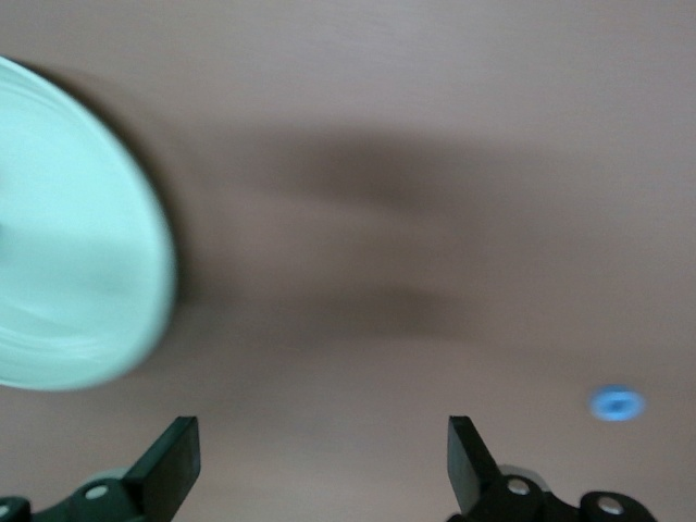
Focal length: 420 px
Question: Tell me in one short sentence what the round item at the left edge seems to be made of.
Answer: It seems to be made of smooth, glossy plastic or glazed ceramic.

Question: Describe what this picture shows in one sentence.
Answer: A pale turquoise round dish, partly cut off at the left edge, and a small blue round object sit on a plain greyish-beige surface, with two black gripper fingers at the bottom.

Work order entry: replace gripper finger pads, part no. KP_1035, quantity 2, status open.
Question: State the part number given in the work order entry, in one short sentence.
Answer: The part number is KP_1035.

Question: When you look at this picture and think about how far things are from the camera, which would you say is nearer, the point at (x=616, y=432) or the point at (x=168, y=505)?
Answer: Pretty sure it's the point at (x=168, y=505).

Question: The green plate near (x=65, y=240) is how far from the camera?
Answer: Roughly 9.8 inches from the viewpoint.

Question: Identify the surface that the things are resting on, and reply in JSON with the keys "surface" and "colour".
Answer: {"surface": "plain, smooth-looking flat surface", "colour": "greyish beige"}

